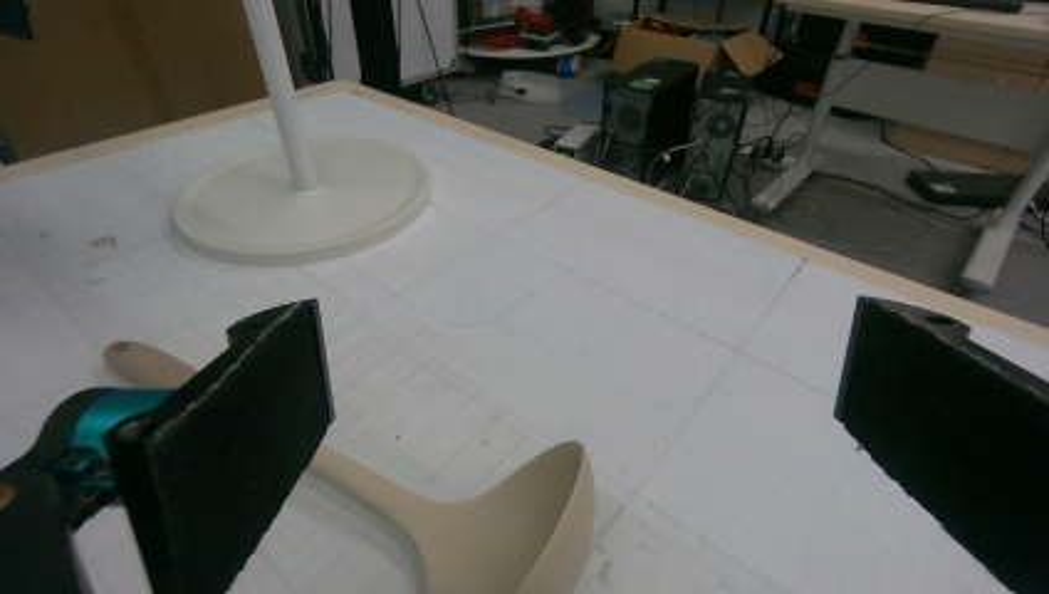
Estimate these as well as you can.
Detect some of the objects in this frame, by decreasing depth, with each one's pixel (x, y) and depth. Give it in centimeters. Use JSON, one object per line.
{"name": "white desk", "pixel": [560, 50], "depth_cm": 280.5}
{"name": "cardboard box", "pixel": [716, 48], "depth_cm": 228.6}
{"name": "cardboard box", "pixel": [1015, 68], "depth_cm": 169.4}
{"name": "black computer tower", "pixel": [644, 110], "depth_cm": 163.0}
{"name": "black computer tower", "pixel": [723, 100], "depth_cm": 160.7}
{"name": "cardboard box", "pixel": [90, 73], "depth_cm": 155.9}
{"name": "white round stand", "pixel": [246, 211], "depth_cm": 42.9}
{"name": "white desk", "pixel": [538, 300], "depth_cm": 36.3}
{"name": "beige ladle", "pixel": [392, 501], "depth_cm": 24.7}

